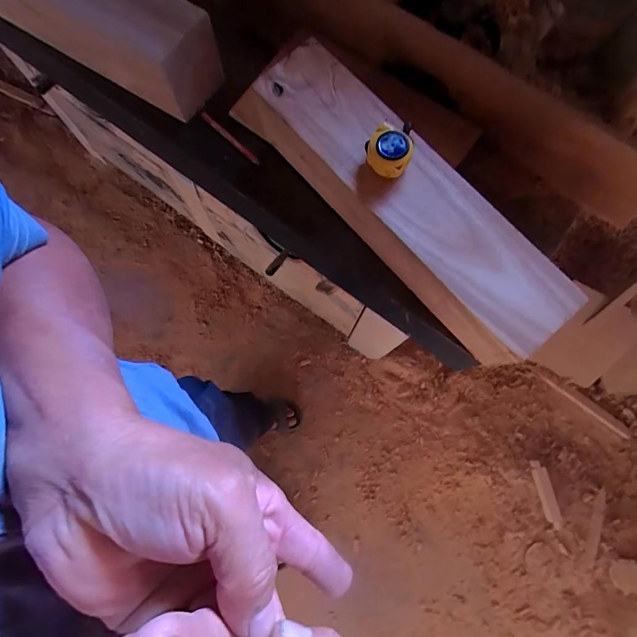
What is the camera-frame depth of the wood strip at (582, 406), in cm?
133.0
